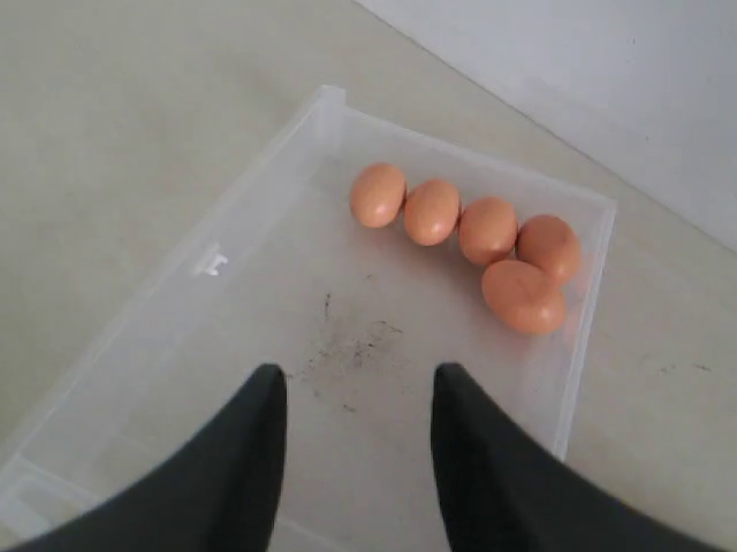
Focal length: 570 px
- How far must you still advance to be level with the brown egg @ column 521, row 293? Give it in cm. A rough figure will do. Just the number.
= 23
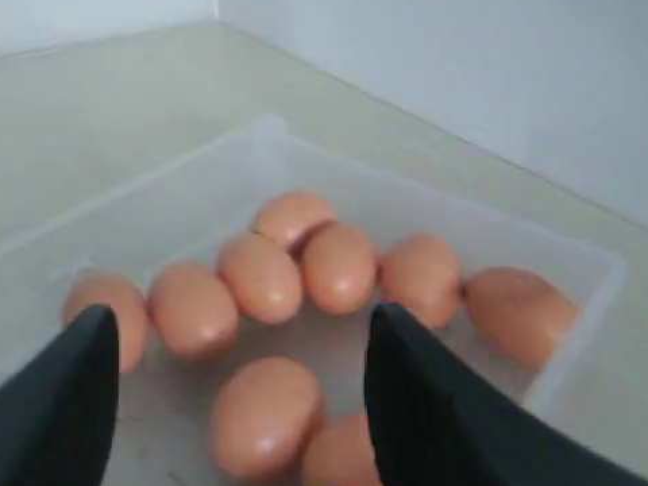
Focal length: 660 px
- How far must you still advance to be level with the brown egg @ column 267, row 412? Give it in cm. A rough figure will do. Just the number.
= 12
